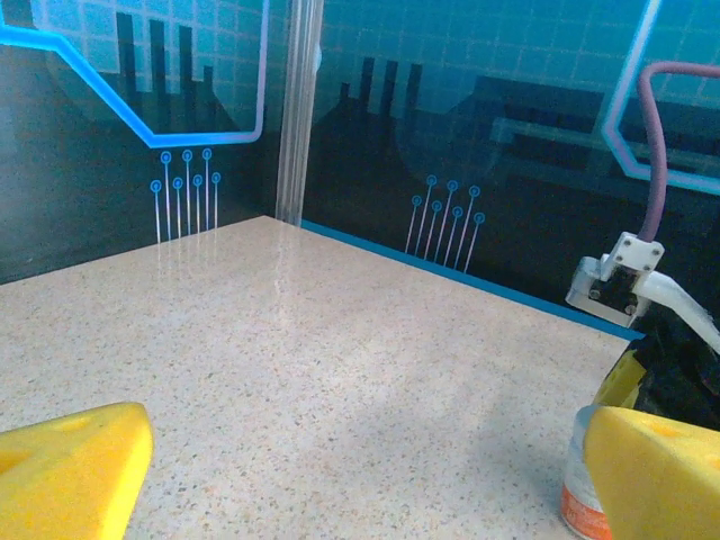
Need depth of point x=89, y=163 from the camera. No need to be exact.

21 in

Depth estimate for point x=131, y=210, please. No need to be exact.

23 in

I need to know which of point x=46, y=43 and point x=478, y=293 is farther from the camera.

point x=478, y=293

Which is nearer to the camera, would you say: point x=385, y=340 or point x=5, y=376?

point x=5, y=376

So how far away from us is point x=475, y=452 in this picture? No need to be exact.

14 in

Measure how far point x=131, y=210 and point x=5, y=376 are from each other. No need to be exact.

12 in

